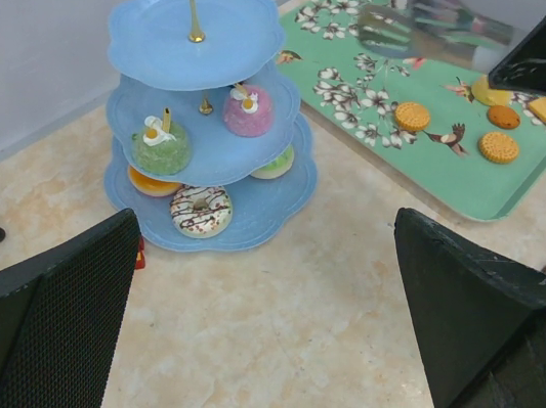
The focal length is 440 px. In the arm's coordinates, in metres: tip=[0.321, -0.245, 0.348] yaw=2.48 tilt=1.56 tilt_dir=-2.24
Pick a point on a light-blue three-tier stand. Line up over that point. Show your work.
Light-blue three-tier stand: at (197, 25)
Spot straight below the gripper: below the picture
Gap right in the picture ≈ -0.061 m
Gap up in the picture ≈ 0.263 m
Picture right, in the arm's axes = (cos(yaw), sin(yaw)) = (cos(2.48), sin(2.48)) = (-0.789, 0.614)
Picture up, in the arm's axes = (-sin(yaw), cos(yaw)) = (-0.614, -0.789)
Move = gap right × picture right + gap up × picture up = -0.061 × (-0.789, 0.614) + 0.263 × (-0.614, -0.789) = (-0.113, -0.245) m
Target = tip + move = (0.321, -0.245) + (-0.113, -0.245) = (0.208, -0.490) m
Length of the move = √((-0.113)² + (-0.245)²) = 0.270 m
Lined up before the move (within 0.02 m)? 0.270 ≥ 0.02, so no
